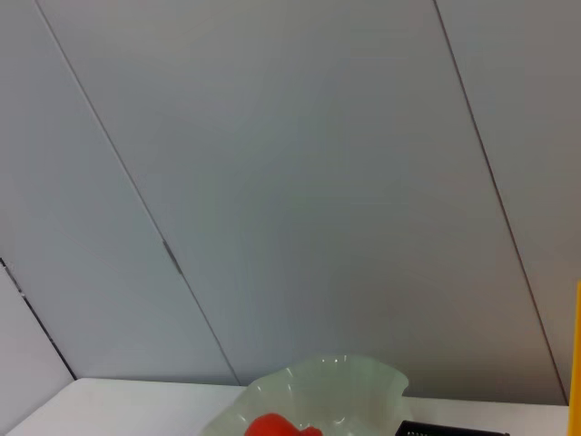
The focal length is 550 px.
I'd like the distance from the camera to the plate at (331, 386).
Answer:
56.3 centimetres
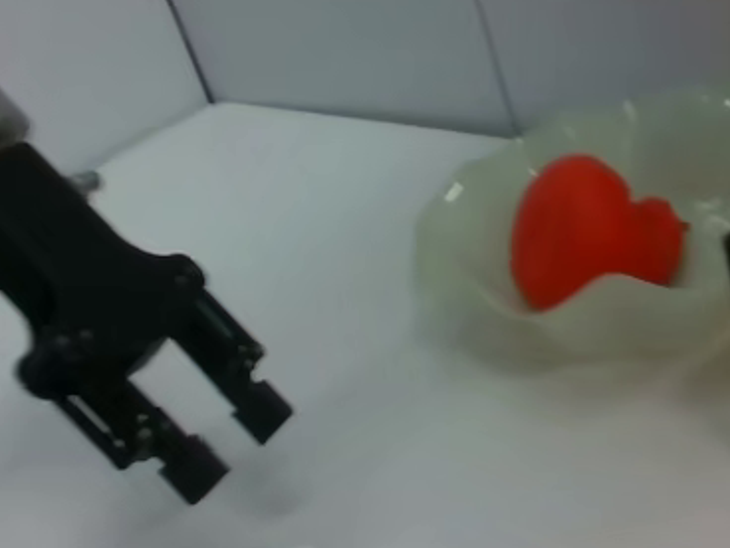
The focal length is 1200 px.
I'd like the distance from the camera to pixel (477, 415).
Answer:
55.6 centimetres
